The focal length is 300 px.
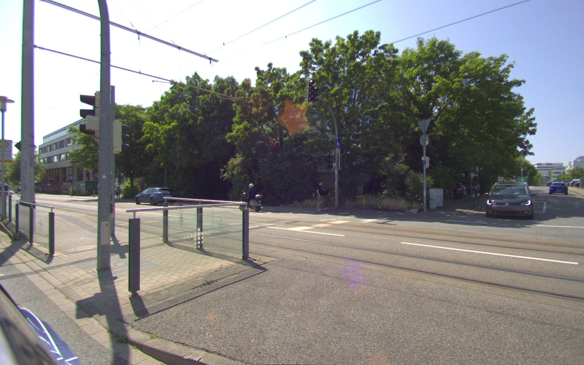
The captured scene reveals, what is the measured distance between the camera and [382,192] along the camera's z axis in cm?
2028

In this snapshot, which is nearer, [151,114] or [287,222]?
[287,222]

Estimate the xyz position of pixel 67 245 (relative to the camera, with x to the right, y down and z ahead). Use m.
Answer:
(-5.18, 1.46, 7.17)

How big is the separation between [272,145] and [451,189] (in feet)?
49.6

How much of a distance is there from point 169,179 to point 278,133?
14.1 m

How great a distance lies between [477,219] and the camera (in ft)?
41.2

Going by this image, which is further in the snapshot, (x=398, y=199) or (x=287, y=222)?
(x=398, y=199)

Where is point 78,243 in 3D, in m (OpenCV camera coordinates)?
(-5.03, 1.45, 7.30)

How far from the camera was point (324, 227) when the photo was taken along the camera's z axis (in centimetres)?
898

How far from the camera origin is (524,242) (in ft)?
22.1

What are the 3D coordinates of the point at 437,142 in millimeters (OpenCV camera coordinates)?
(11152, -2849, 22585)

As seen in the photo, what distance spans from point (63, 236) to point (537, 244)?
1167cm

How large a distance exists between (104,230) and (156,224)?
1.45 m

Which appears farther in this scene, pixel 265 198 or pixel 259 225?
pixel 265 198

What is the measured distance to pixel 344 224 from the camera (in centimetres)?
989

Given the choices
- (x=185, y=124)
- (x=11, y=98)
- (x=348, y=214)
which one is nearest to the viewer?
(x=11, y=98)

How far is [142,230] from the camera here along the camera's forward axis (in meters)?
8.84

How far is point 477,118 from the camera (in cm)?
1885

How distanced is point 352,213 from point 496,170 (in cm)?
3421

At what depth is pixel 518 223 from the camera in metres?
11.2

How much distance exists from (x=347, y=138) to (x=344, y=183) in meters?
2.84

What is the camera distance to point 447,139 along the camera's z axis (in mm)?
22427

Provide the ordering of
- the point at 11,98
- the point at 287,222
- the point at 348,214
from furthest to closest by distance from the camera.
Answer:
the point at 348,214 > the point at 11,98 > the point at 287,222
